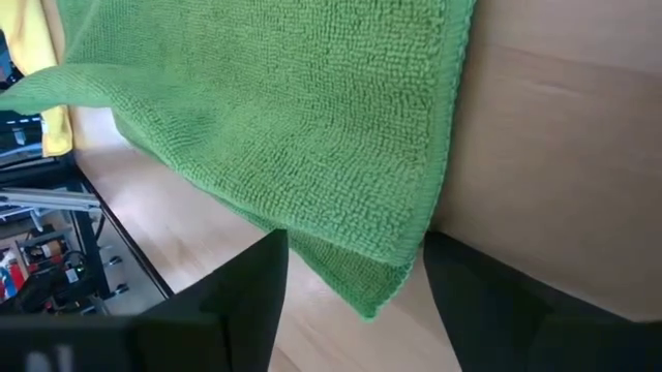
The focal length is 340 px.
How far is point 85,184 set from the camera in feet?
1.725

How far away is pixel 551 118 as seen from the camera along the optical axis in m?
0.077

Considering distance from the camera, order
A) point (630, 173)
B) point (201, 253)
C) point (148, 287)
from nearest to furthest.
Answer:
1. point (630, 173)
2. point (201, 253)
3. point (148, 287)

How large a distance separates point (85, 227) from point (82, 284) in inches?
5.17

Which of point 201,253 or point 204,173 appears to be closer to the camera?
point 204,173

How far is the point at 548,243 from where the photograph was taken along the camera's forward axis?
0.085 meters

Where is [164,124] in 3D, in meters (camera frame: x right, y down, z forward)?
(-0.072, -0.027, 0.147)

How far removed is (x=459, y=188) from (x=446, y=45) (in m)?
0.040

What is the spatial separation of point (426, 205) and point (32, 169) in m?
0.617

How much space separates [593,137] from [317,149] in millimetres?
78

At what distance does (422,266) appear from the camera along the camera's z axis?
0.116 m

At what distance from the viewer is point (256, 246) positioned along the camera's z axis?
87mm

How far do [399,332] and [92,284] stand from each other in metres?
0.736

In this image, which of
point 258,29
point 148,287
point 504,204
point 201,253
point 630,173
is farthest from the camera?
point 148,287

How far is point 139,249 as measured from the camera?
41.1cm

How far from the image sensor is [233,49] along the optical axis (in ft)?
0.464

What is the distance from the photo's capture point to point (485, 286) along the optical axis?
0.229ft

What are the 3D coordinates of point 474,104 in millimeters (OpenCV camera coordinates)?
(39, -21, 88)

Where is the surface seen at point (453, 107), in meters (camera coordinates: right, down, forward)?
(0.034, -0.021, 0.091)

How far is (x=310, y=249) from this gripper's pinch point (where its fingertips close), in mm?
38

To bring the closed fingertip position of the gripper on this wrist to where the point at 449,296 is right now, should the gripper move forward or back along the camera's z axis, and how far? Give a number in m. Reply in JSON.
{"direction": "back", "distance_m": 0.023}

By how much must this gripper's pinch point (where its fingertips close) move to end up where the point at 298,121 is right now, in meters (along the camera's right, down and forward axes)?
(-0.022, -0.043, 0.018)

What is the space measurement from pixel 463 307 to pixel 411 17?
76 millimetres

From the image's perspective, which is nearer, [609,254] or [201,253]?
[609,254]

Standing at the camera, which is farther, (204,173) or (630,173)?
(204,173)

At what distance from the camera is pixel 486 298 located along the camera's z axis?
0.070 metres

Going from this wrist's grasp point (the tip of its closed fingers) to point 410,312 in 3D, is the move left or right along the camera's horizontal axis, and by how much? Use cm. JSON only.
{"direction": "right", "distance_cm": 2.0}
